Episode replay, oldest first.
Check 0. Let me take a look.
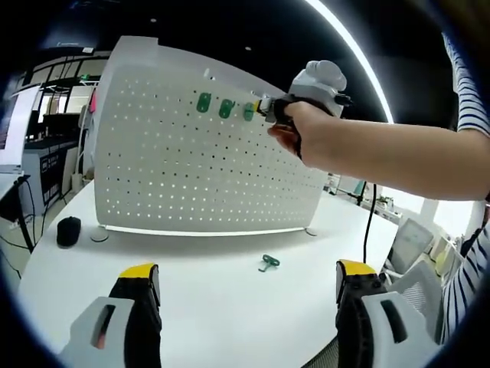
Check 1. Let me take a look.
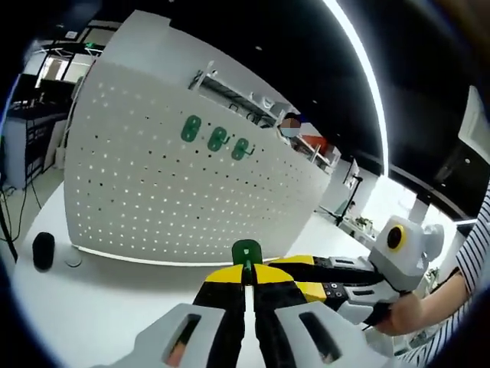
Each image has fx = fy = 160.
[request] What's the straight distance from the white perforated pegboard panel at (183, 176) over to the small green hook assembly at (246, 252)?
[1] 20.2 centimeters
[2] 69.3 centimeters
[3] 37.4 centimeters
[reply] 1
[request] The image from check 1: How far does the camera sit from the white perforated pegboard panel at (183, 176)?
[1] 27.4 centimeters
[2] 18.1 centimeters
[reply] 1
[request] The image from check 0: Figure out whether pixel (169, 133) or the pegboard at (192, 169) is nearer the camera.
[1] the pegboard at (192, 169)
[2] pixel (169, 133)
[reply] 2
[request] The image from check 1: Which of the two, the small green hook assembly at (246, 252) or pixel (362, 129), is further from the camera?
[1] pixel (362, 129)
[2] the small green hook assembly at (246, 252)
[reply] 1
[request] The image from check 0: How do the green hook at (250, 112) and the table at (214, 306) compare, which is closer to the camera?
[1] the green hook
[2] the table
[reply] 2
